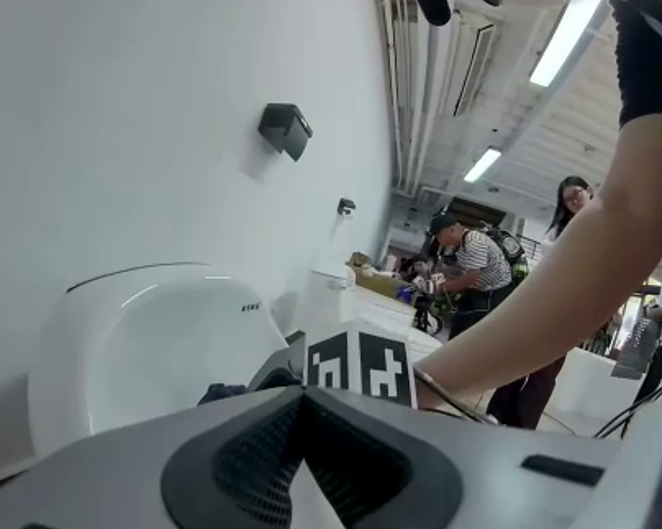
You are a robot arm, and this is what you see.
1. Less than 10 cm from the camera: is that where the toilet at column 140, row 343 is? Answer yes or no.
No.
